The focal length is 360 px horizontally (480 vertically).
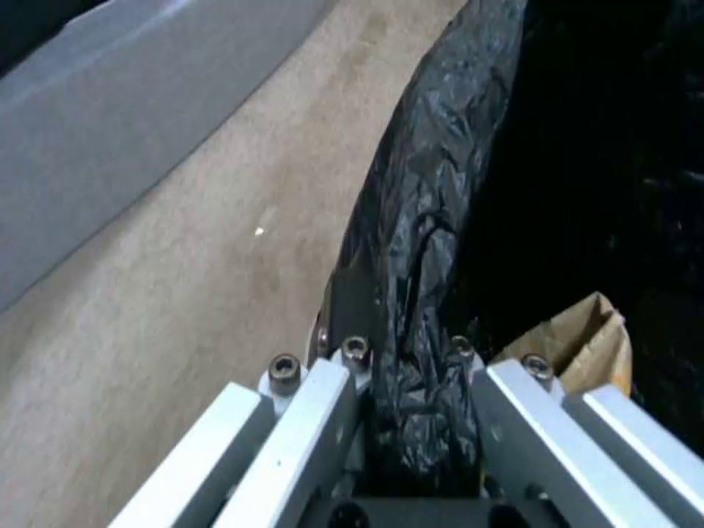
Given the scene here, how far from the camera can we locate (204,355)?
43.4cm

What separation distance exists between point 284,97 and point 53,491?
51.1 centimetres

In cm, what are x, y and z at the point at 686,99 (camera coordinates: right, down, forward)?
(16.0, -5.8, 17.0)

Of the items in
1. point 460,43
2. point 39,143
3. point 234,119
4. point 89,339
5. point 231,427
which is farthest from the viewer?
point 234,119

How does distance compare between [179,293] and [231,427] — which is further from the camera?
[179,293]

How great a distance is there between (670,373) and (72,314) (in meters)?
0.575

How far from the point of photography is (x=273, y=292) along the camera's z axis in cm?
47.8

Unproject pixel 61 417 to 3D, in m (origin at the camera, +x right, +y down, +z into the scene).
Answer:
(-0.321, 0.129, 0.389)

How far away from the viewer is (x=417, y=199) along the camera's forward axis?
0.107 metres

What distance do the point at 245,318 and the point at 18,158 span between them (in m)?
0.262

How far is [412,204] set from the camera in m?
0.107

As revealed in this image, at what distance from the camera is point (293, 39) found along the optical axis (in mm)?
659

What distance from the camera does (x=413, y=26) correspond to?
0.757 meters

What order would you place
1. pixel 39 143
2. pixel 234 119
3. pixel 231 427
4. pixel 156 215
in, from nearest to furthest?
pixel 231 427 < pixel 39 143 < pixel 156 215 < pixel 234 119

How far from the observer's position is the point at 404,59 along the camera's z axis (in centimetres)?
71.0

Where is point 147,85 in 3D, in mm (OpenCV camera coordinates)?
(-254, -165, 440)

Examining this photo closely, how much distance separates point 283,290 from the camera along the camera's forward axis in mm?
481

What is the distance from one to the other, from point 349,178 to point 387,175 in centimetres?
46.0

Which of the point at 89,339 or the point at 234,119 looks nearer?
the point at 89,339

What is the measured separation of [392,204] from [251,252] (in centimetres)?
41.7

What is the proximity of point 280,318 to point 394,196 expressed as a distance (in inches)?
14.80

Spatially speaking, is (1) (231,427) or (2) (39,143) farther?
(2) (39,143)

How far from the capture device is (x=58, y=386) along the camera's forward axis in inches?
15.80
